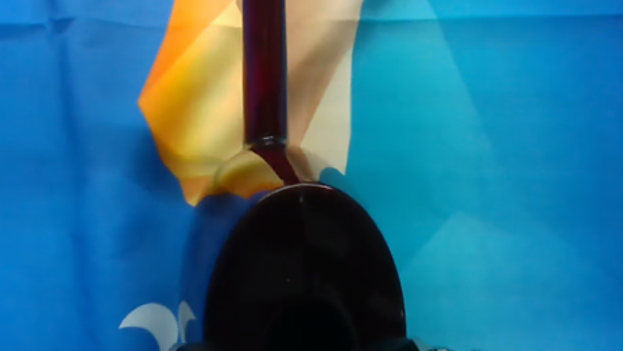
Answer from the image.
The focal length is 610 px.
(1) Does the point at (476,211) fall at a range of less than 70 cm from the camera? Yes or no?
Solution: yes
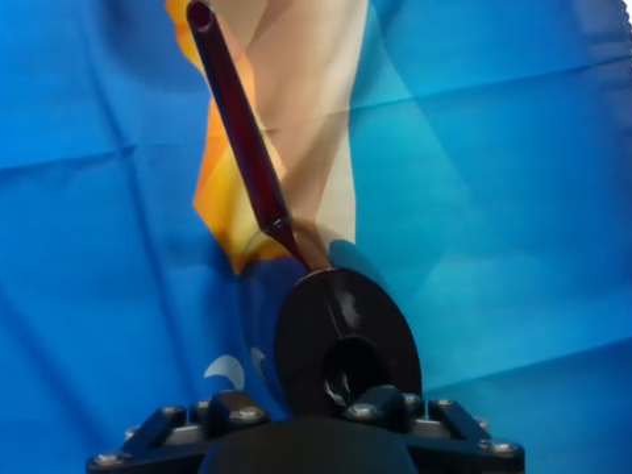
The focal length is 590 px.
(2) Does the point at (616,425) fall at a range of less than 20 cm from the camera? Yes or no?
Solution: no
